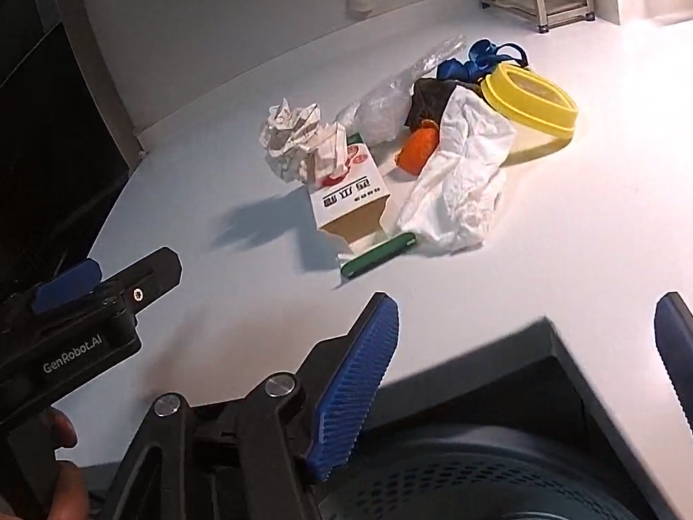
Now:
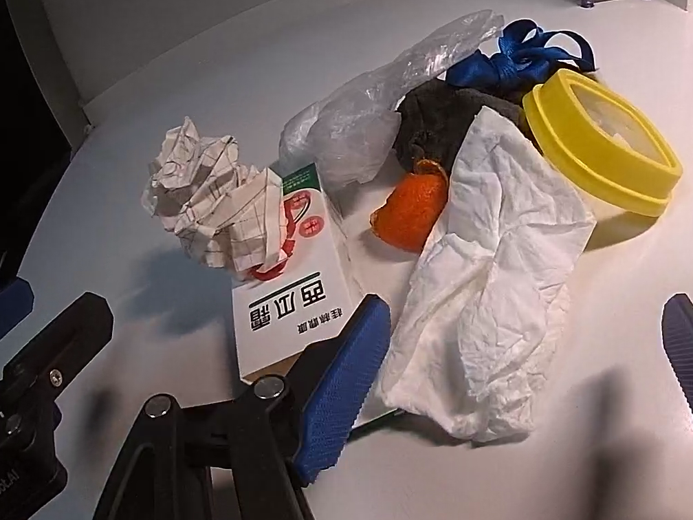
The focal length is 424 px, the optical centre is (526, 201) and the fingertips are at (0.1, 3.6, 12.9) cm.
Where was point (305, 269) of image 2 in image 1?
[358, 176]
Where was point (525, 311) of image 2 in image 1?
[477, 172]
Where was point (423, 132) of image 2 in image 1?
[424, 109]
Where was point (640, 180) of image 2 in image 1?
[549, 115]
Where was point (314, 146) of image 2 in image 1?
[360, 117]
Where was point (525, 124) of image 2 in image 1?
[480, 93]
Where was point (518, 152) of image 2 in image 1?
[475, 105]
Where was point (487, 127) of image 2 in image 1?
[458, 94]
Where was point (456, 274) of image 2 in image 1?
[442, 165]
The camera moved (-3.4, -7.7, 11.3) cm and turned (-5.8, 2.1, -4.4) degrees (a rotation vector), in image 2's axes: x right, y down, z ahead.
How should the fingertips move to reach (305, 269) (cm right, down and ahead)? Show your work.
Match in image 1: (358, 176)
Lens distortion: too large to triangulate
Depth ≈ 14.1 cm
Right of the camera ≈ -8.2 cm
Down from the camera ≈ 2.6 cm
Offset = (right, down, depth) − fingertips = (-8.2, 2.6, 14.1) − (0.1, 3.6, 12.9) = (-8.3, -1.0, 1.2) cm
Between the fingers? no
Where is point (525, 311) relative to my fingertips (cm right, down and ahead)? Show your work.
Match in image 1: (477, 172)
Lens distortion: small
With the camera's turn undone = (477, 172) rotated by (5.8, -2.1, 4.4) degrees = (465, 124)
Shift in y = 124 − 311 = -187 px
Pixels from centre = 124 − 201 = -77 px
Depth = (focal length × move down − pixels from centre × move ahead) ÷ shift = (424 × (-7.7) − (-77) × 11.3) ÷ (-187) = (-3264.8 − (-870.1)) ÷ (-187) = -2394.7 ÷ (-187) = 12.8 cm
Right of the camera = (x − centre x) × depth ÷ focal length = (525 − 526) × 12.8 ÷ 424 = 0.0 cm
Down from the camera = (y − centre y) × depth ÷ focal length = (311 − 201) × 12.8 ÷ 424 = 3.3 cm
Offset = (right, down, depth) − fingertips = (0.0, 3.3, 12.8) − (0.1, 3.6, 12.9) = (-0.1, -0.3, -0.1) cm
Between the fingers? yes
